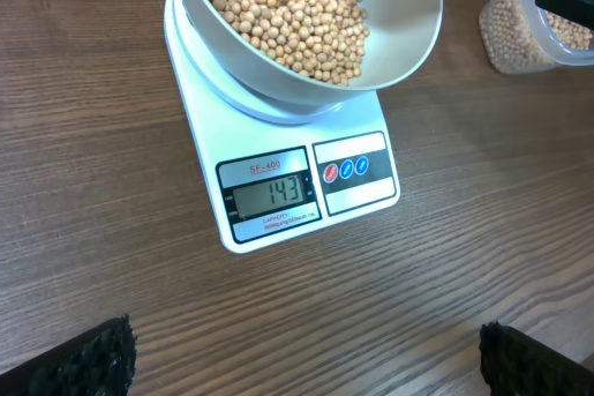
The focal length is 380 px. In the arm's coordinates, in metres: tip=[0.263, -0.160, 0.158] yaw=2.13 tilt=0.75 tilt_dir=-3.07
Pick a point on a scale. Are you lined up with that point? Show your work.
Scale: pixel (299, 163)
Going straight down, the gripper lands at: (212, 302)
Gap right in the image ≈ 0.052 m
Gap up in the image ≈ 0.098 m
Image right, in the arm's axes = (cos(yaw), sin(yaw)) = (cos(2.13), sin(2.13)) = (-0.531, 0.848)
Image up, in the arm's axes = (-sin(yaw), cos(yaw)) = (-0.848, -0.531)
Move = gap right × image right + gap up × image up = 0.052 × (-0.531, 0.848) + 0.098 × (-0.848, -0.531) = (-0.111, -0.008) m
New position = tip + move = (0.263, -0.160) + (-0.111, -0.008) = (0.152, -0.168) m
Distance to move = √((-0.111)² + (-0.008)²) = 0.111 m
Lined up (within 0.02 m)? 0.111 ≥ 0.02, so no
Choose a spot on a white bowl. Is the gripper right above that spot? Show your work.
White bowl: pixel (404, 21)
Going straight down, the gripper lands at: (212, 302)
Gap right in the image ≈ 0.107 m
Gap up in the image ≈ 0.192 m
Image right, in the arm's axes = (cos(yaw), sin(yaw)) = (cos(2.13), sin(2.13)) = (-0.531, 0.848)
Image up, in the arm's axes = (-sin(yaw), cos(yaw)) = (-0.848, -0.531)
Move = gap right × image right + gap up × image up = 0.107 × (-0.531, 0.848) + 0.192 × (-0.848, -0.531) = (-0.220, -0.011) m
New position = tip + move = (0.263, -0.160) + (-0.220, -0.011) = (0.043, -0.171) m
Distance to move = √((-0.220)² + (-0.011)²) = 0.220 m
Lined up (within 0.02 m)? 0.220 ≥ 0.02, so no
